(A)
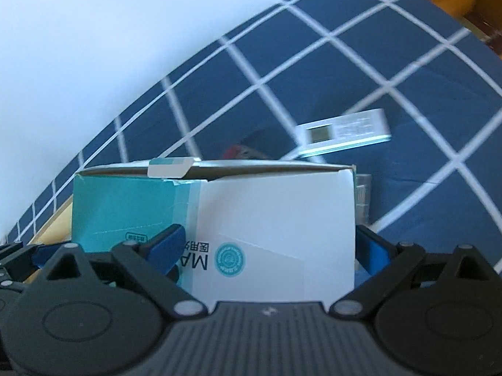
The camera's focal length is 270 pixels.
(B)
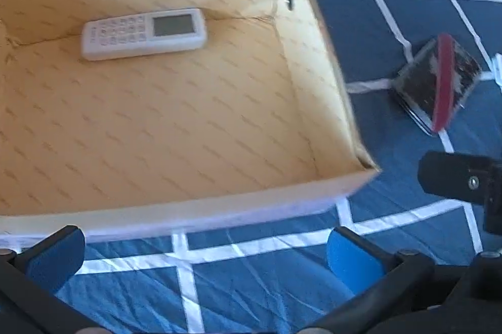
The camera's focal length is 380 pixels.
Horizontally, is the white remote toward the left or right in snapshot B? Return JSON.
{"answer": "left"}
